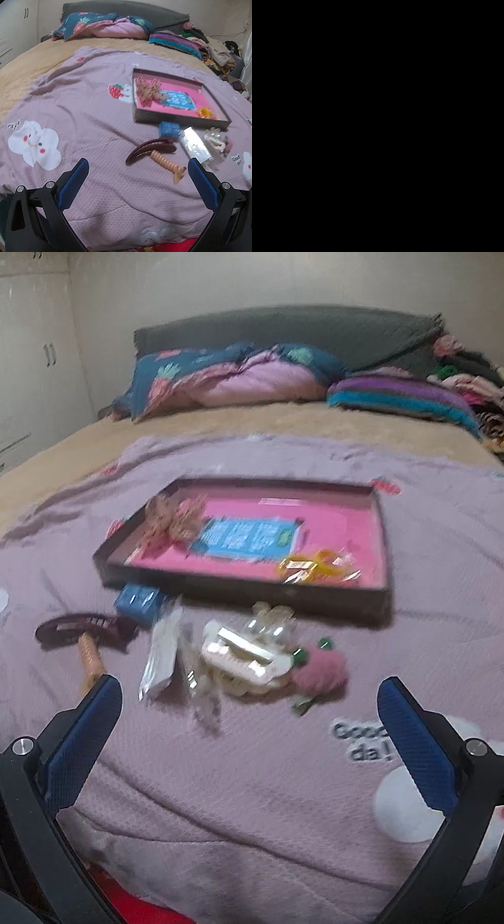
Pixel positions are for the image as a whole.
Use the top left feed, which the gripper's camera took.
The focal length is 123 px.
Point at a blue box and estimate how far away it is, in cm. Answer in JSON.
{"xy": [168, 130], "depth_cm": 24.4}
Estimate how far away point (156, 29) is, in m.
1.50
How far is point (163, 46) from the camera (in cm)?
103.7
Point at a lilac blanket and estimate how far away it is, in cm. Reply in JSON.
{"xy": [82, 110], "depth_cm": 26.0}
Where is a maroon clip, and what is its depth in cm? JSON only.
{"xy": [151, 147], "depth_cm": 21.7}
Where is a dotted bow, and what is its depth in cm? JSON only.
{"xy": [149, 89], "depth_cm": 32.1}
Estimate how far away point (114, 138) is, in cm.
22.9
